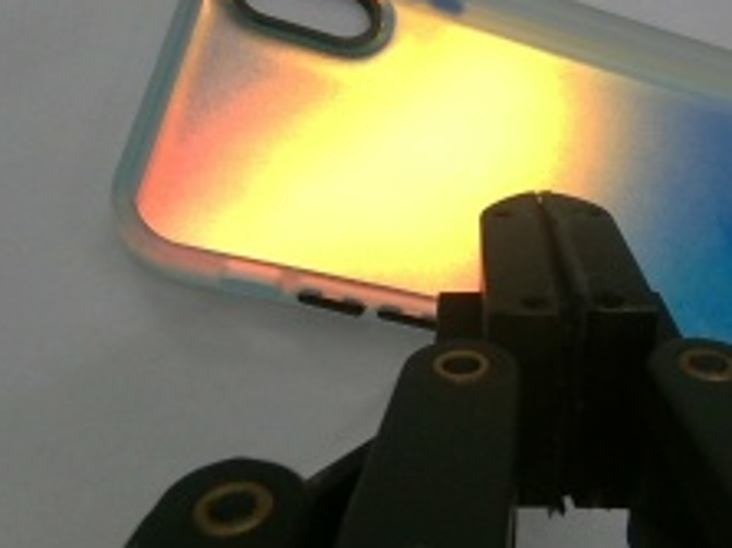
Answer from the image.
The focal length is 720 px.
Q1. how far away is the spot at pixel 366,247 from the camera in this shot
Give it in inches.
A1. Close to 5.1 in.

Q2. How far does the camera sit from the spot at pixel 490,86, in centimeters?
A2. Depth: 14.5 cm.

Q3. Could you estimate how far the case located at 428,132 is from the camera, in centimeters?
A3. Somewhere near 13.9 cm.

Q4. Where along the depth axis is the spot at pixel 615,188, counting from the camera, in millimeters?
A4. Looks like 141 mm.

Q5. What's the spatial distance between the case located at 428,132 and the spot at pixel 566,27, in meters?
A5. approx 0.045 m

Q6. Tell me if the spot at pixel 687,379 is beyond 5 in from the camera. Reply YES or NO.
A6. NO

